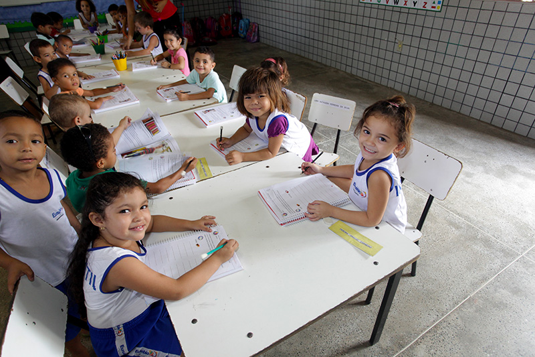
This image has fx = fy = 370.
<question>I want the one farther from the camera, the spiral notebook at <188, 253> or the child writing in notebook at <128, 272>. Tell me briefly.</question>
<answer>I think the spiral notebook.</answer>
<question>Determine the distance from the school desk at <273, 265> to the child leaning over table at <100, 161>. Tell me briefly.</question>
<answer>That's roughly 0.74 m.</answer>
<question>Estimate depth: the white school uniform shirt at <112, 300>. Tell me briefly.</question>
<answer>About 1.06 m from the camera.</answer>
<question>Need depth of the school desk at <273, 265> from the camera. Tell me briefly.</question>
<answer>1.11 m.</answer>
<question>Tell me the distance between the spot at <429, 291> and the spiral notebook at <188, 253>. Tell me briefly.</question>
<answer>I get 1.22 m.</answer>
